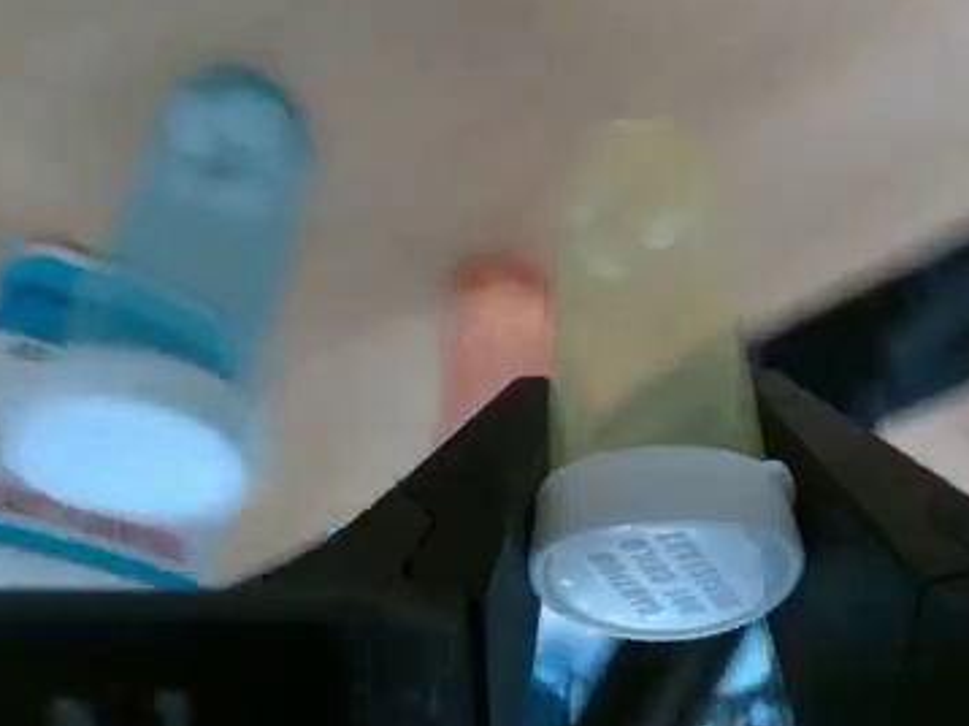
### Ignore everything else; how wide is the white cap @ (667, 545)?
~2.5 centimetres

